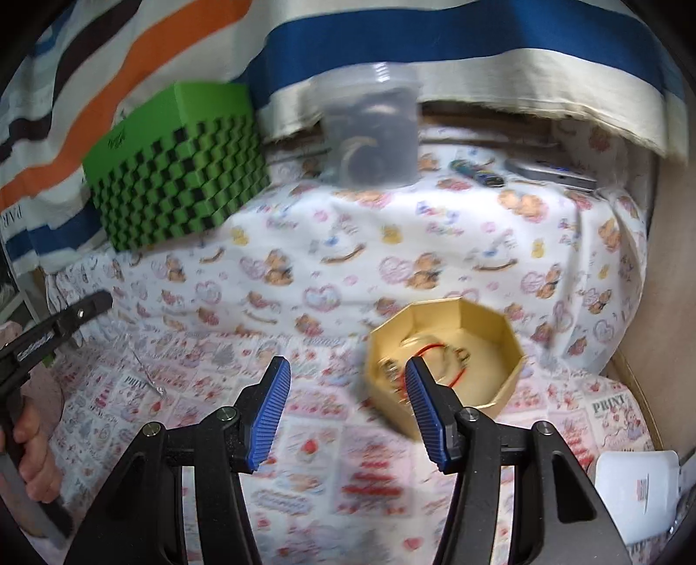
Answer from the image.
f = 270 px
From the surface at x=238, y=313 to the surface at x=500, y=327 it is 267mm.
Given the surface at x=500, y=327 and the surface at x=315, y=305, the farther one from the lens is the surface at x=315, y=305.
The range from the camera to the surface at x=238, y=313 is 282mm.
